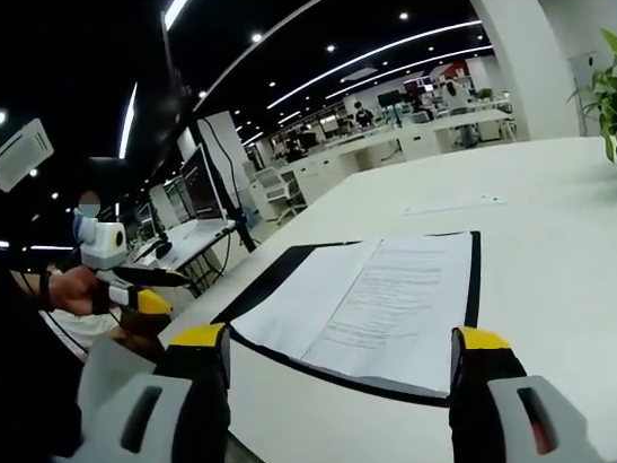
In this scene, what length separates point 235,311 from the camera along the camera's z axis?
48.4 cm

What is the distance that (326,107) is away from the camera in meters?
5.490

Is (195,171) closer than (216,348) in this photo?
No

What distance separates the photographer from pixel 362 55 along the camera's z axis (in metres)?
4.027

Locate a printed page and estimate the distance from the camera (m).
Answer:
[400,291], 0.316 m

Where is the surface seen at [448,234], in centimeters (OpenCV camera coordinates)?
(26.5, 0.6, 40.0)

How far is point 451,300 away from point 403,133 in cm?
244.5

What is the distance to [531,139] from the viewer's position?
5.034 ft

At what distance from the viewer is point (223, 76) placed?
311.1 cm

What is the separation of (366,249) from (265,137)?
556.4 centimetres

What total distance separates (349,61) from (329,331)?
218.17 inches

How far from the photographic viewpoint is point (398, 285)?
333 mm

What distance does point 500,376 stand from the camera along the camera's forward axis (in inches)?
2.52

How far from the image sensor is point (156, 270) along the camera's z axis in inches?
13.32

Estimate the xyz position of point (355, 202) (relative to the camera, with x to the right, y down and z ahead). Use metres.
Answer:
(0.161, -0.098, 0.800)

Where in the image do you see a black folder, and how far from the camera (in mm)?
(272, 279), 551 mm

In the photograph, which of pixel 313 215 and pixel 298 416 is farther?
pixel 313 215

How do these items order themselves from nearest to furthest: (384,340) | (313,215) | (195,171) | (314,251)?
(384,340) → (314,251) → (195,171) → (313,215)

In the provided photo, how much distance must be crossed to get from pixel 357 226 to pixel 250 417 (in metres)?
0.507
